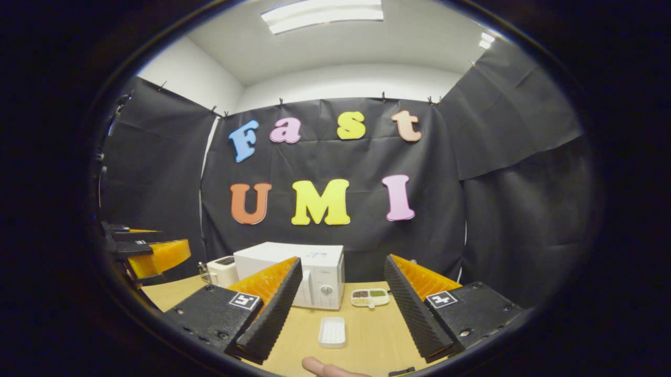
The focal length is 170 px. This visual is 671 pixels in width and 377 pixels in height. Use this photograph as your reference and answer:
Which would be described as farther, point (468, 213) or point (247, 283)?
point (468, 213)

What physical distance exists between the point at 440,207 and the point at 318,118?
106.1 centimetres

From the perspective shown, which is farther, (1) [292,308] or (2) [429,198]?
(2) [429,198]

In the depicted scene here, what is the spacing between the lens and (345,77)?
62.72 inches

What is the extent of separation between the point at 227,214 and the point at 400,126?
1.368 meters

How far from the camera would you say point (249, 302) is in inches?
2.45

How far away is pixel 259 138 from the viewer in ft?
3.464

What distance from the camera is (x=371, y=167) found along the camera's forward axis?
39.56 inches

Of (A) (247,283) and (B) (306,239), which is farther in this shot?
(B) (306,239)

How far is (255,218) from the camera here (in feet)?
3.135

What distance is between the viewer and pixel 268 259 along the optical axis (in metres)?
0.525

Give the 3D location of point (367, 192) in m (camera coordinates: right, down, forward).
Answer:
(0.164, 0.004, 0.975)

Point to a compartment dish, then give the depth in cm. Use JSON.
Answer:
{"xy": [370, 297], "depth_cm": 56.3}

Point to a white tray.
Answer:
(331, 332)

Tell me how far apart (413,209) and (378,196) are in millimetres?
233

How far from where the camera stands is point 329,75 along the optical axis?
162.9 centimetres

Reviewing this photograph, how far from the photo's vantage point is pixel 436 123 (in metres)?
1.001

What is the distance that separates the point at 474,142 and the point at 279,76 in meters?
2.502

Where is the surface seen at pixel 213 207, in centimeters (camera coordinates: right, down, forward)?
(-88.8, 12.2, 93.6)
